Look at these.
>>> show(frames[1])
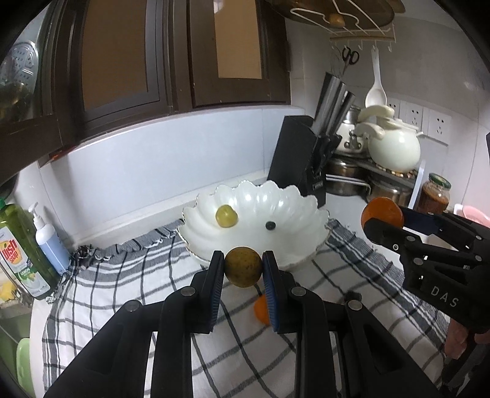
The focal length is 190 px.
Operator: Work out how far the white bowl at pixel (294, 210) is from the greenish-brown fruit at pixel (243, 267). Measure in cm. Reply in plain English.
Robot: Straight-line distance, the white bowl at pixel (294, 210) to the greenish-brown fruit at pixel (243, 267): 32.7 centimetres.
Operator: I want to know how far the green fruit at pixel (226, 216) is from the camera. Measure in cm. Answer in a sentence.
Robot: The distance from the camera to the green fruit at pixel (226, 216) comes out to 39.8 centimetres.
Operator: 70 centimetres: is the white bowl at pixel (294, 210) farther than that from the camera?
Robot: no
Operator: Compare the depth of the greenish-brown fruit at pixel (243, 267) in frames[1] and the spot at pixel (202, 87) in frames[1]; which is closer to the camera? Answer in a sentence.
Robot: Comparing the greenish-brown fruit at pixel (243, 267) in frames[1] and the spot at pixel (202, 87) in frames[1], the smaller distance from the camera belongs to the greenish-brown fruit at pixel (243, 267) in frames[1].
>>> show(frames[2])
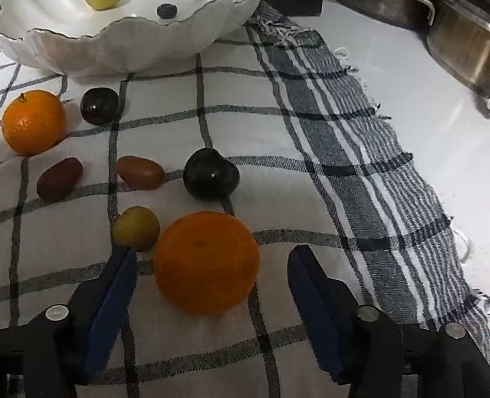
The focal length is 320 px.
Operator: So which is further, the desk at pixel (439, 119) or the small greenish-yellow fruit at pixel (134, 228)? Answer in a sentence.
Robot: Of the desk at pixel (439, 119) and the small greenish-yellow fruit at pixel (134, 228), the one farther from the camera is the desk.
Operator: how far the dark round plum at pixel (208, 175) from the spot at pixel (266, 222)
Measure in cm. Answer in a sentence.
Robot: A string stretched from the dark round plum at pixel (208, 175) to the spot at pixel (266, 222) would measure 4.0 centimetres.
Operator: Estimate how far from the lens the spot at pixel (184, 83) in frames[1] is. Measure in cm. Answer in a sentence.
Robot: The estimated depth of the spot at pixel (184, 83) in frames[1] from the camera is 39.0 centimetres.
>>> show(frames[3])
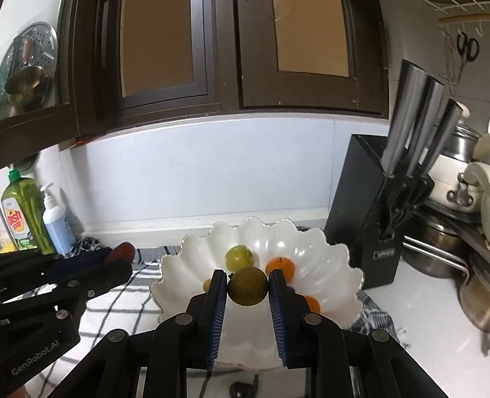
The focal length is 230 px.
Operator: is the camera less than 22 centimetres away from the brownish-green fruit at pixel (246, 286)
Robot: yes
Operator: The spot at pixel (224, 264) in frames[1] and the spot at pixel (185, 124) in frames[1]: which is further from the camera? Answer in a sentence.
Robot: Between the spot at pixel (185, 124) in frames[1] and the spot at pixel (224, 264) in frames[1], the one that lies farther from the camera is the spot at pixel (185, 124) in frames[1].
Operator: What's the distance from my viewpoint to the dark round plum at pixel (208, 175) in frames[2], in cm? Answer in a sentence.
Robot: The depth of the dark round plum at pixel (208, 175) in frames[2] is 16.2 centimetres.
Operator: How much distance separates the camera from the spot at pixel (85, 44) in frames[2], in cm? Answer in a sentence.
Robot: Seen from the camera, the spot at pixel (85, 44) in frames[2] lies at a depth of 16.8 centimetres.
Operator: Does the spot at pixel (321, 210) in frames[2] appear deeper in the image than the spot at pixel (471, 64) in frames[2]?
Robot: no
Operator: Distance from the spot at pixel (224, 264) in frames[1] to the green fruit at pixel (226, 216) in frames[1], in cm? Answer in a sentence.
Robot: The vector from the green fruit at pixel (226, 216) in frames[1] to the spot at pixel (224, 264) in frames[1] has a length of 28.6 centimetres.
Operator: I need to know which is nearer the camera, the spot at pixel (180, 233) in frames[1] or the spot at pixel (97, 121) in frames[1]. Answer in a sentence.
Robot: Of the spot at pixel (180, 233) in frames[1] and the spot at pixel (97, 121) in frames[1], the one in front from the camera's view is the spot at pixel (180, 233) in frames[1].
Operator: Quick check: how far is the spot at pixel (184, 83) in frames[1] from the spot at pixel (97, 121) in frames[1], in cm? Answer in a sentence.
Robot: The spot at pixel (97, 121) in frames[1] lies at a distance from the spot at pixel (184, 83) in frames[1] of about 26.2 centimetres.
